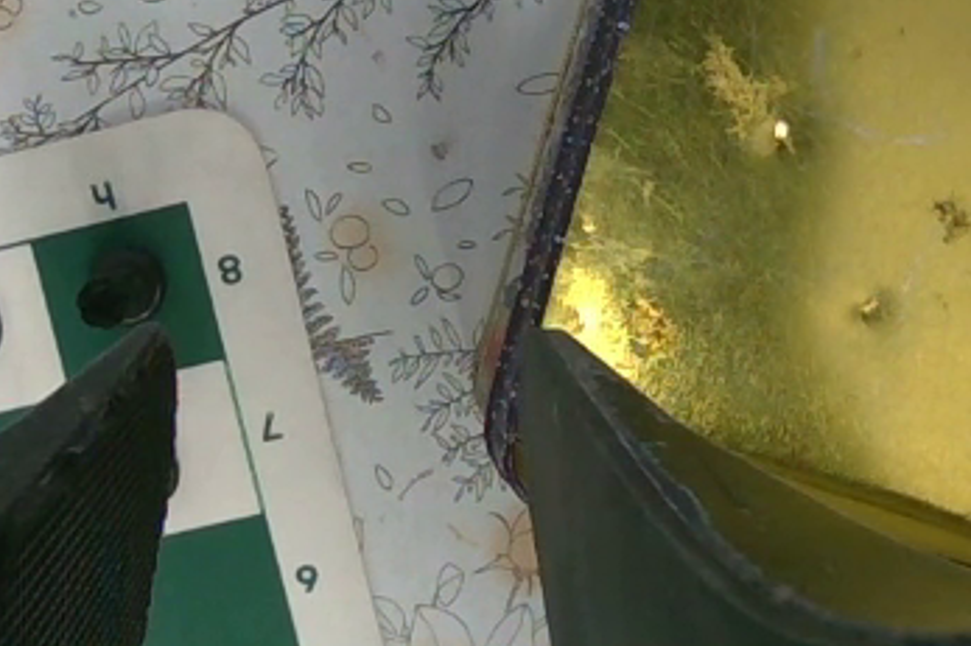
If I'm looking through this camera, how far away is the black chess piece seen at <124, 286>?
25.8 centimeters
